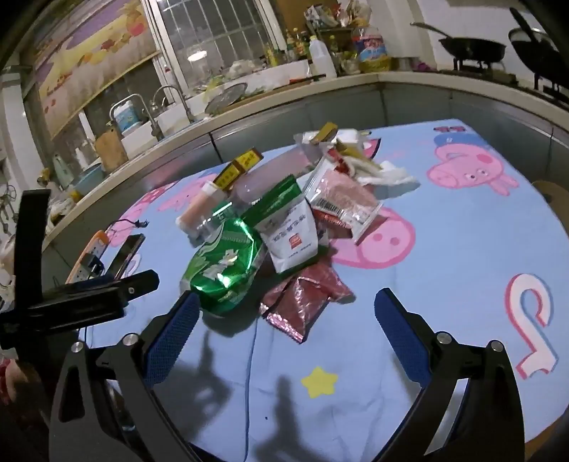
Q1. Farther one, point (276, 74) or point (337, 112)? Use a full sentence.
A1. When point (276, 74) and point (337, 112) are compared by camera distance, the farther is point (276, 74).

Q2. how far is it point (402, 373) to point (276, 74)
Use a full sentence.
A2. The distance separating point (402, 373) and point (276, 74) is roughly 1355 millimeters.

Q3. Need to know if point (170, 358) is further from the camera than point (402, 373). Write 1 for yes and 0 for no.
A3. 0

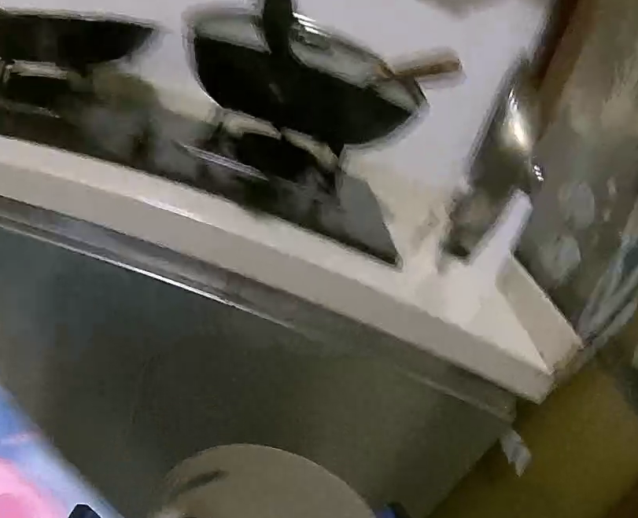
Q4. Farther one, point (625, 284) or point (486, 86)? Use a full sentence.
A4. When point (625, 284) and point (486, 86) are compared by camera distance, the farther is point (486, 86).

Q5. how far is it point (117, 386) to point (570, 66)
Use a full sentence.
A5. The distance separating point (117, 386) and point (570, 66) is roughly 888 millimeters.

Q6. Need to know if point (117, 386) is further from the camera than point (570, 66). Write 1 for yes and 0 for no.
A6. 0

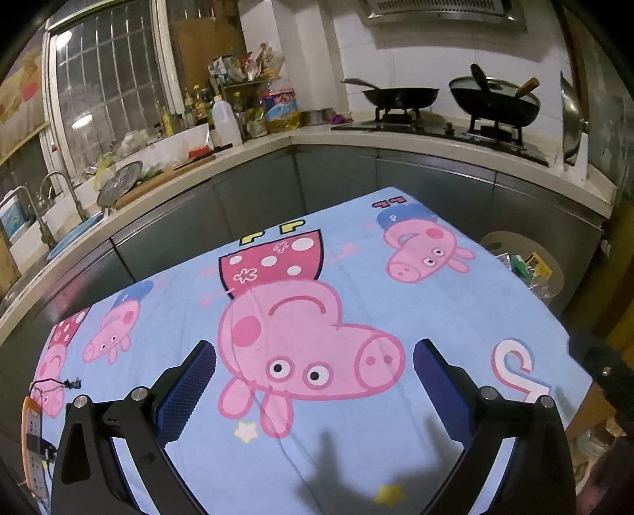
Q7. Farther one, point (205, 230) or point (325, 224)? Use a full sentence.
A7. When point (205, 230) and point (325, 224) are compared by camera distance, the farther is point (205, 230).

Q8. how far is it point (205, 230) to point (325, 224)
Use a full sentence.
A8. The distance separating point (205, 230) and point (325, 224) is roughly 509 millimeters.

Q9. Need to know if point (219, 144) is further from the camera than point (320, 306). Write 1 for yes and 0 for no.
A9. 1

